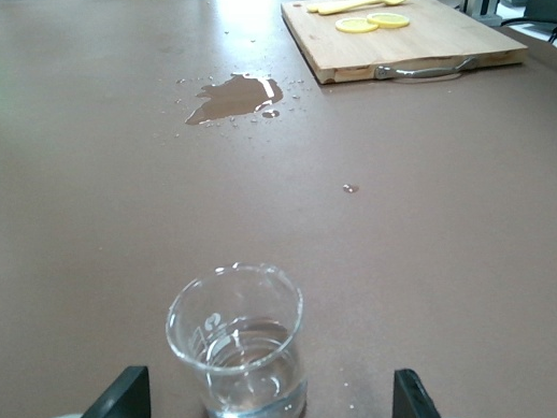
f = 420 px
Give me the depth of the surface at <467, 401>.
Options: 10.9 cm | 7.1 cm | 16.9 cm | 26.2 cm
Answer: 16.9 cm
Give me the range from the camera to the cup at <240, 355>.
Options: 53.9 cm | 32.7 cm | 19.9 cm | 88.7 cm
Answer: 19.9 cm
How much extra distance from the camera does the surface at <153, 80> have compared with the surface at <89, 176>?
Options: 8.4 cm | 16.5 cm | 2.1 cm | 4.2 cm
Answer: 16.5 cm
